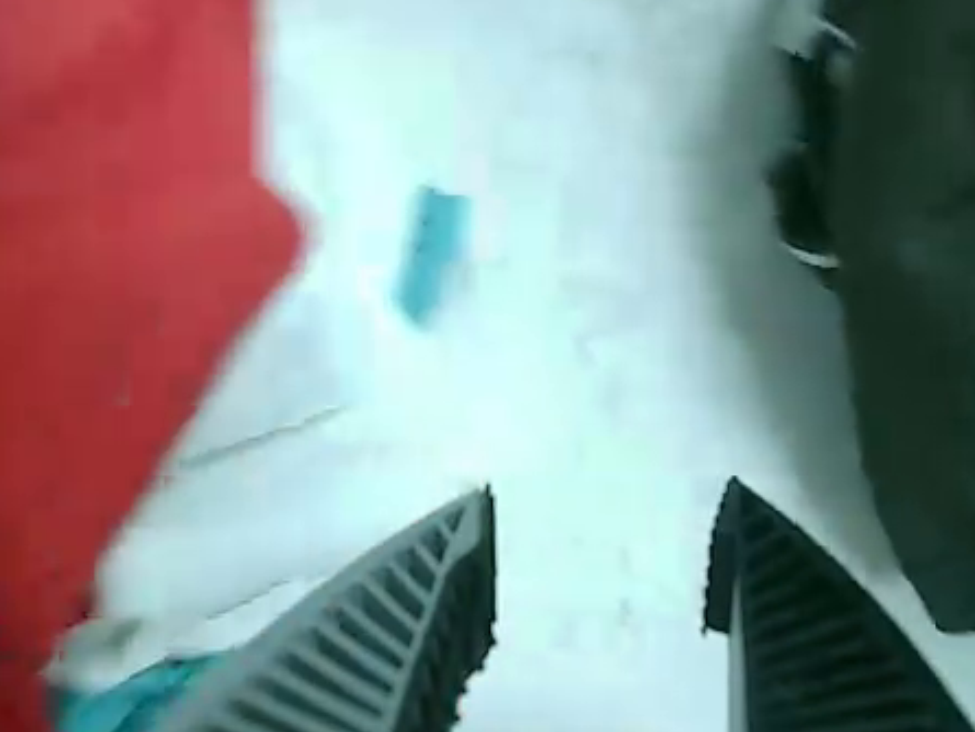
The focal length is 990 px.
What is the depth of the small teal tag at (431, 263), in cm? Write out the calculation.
Actual size: about 3.4 cm
Edges: (418, 325), (446, 194)
Apparent size = sqrt((446 - 418)^2 + (325 - 194)^2) = 134 px
Depth = focal length * actual size / apparent size = 990 * 3.4 / 134 = 25.1 cm
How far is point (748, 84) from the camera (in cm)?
24.1
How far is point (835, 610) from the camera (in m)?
0.102
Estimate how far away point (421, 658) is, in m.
0.099
